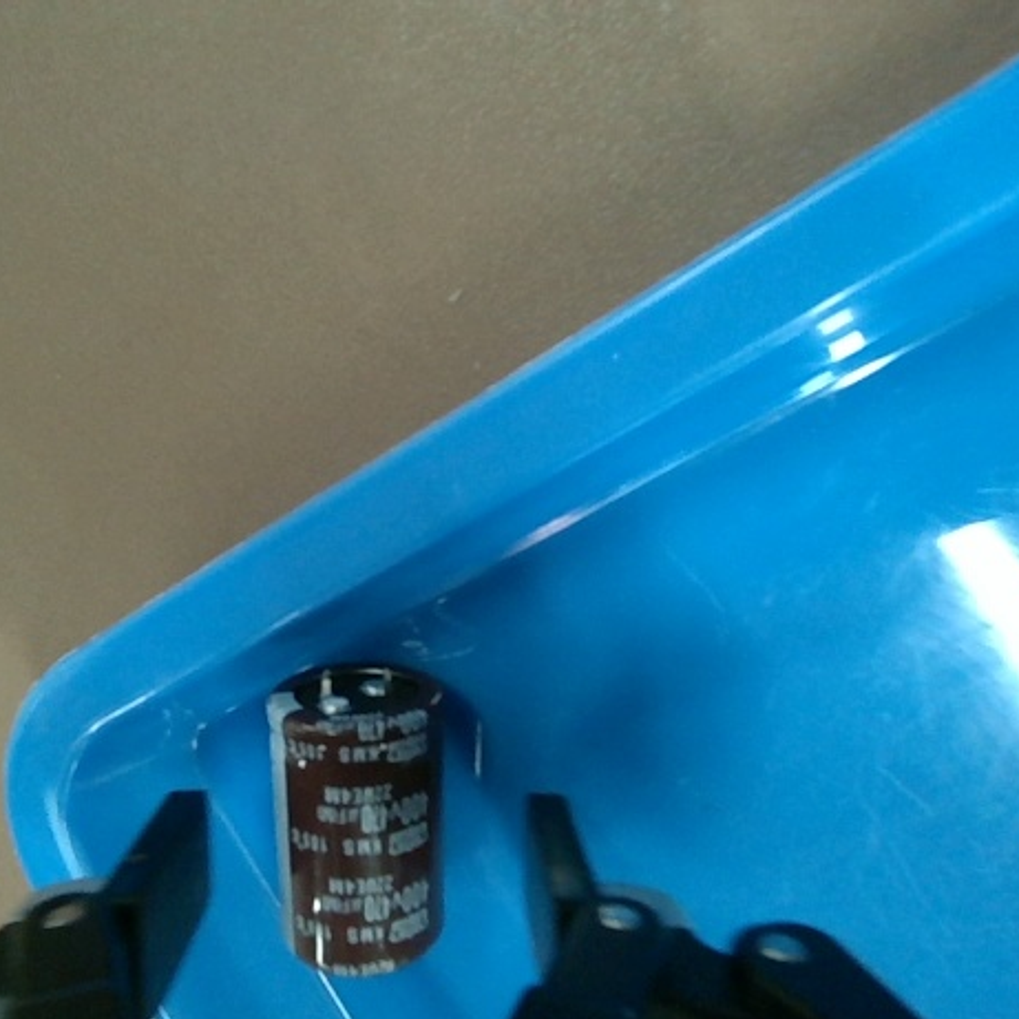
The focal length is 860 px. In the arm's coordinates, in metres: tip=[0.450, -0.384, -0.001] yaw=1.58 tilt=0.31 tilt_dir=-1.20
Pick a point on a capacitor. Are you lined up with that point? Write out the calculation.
Capacitor: at (361, 847)
Spot straight below the gripper: (364, 863)
Offset right in the image ~ 0.008 m
Offset up in the image ~ 0.017 m
Image right, in the arm's axes = (cos(yaw), sin(yaw)) = (cos(1.58), sin(1.58)) = (-0.009, 1.000)
Image up, in the arm's axes = (-sin(yaw), cos(yaw)) = (-1.000, -0.009)
Move = offset right * image right + offset up * image up = 0.008 * (-0.009, 1.000) + 0.017 * (-1.000, -0.009) = (-0.017, 0.008) m
New position = tip + move = (0.450, -0.384) + (-0.017, 0.008) = (0.433, -0.376) m
Distance to move = sqrt((-0.017)**2 + 0.008**2) = 0.019 m
Lined up (within 0.02 m)? 0.019 < 0.02, so yes
